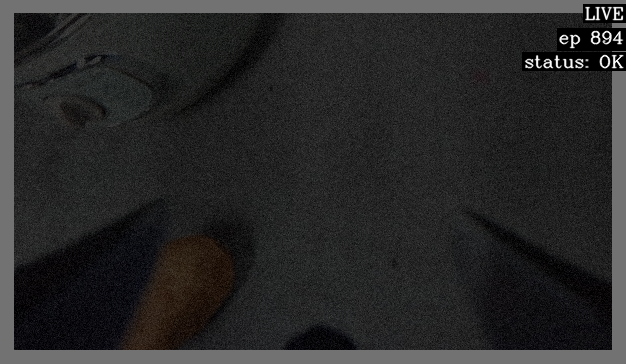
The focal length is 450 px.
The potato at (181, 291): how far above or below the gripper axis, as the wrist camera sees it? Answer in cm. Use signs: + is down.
13.6
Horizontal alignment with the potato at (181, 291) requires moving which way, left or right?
left
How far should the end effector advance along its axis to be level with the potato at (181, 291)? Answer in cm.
11.9
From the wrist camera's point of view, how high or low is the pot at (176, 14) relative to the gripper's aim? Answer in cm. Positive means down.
-2.9
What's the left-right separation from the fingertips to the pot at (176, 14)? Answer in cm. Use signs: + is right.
-9.3
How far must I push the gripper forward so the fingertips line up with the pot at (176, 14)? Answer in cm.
19.8
